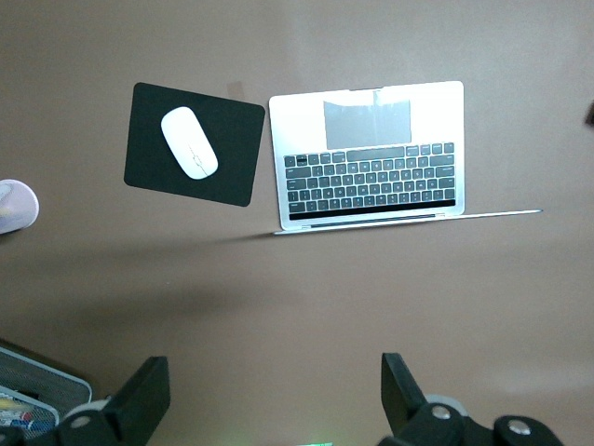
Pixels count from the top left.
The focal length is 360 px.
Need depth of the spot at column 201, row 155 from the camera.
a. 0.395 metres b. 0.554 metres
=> b. 0.554 metres
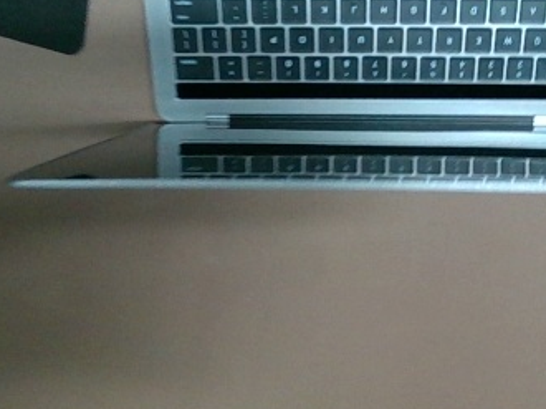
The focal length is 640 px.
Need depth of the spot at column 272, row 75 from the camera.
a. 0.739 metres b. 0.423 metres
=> b. 0.423 metres
